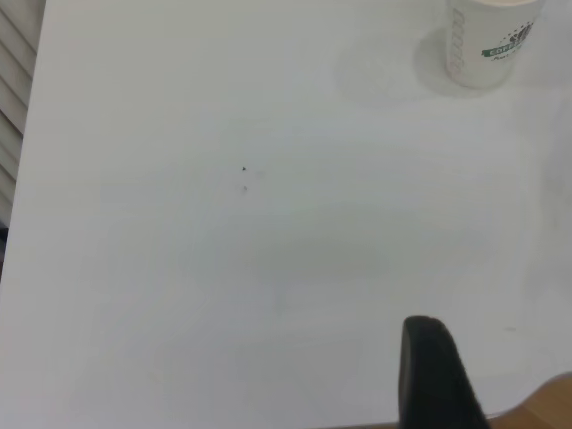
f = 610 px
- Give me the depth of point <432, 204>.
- 52.0 centimetres
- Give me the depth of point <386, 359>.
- 46.3 centimetres
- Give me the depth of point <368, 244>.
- 50.9 centimetres
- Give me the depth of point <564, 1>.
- 60.7 centimetres
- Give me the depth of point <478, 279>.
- 48.4 centimetres
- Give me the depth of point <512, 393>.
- 44.2 centimetres
